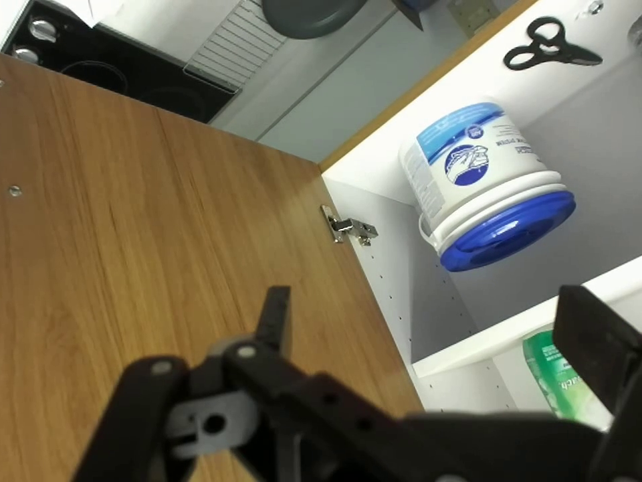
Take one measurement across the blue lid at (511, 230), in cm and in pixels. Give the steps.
Real size ≈ 18.2 cm
Edges: (443, 265), (574, 199)
Size in the image = √((574 - 443)² + (265 - 199)²) = 147 px
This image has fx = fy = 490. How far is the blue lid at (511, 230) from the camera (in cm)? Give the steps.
Distance from the camera = focal length × real size / size in the image = 490 × 18.2 / 147 = 60.7 cm
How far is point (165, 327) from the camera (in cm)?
36.9
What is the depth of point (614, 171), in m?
0.755
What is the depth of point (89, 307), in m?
0.330
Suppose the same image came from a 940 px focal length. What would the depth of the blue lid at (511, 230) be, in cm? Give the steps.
Distance from the camera = focal length × real size / size in the image = 940 × 18.2 / 147 = 116.4 cm
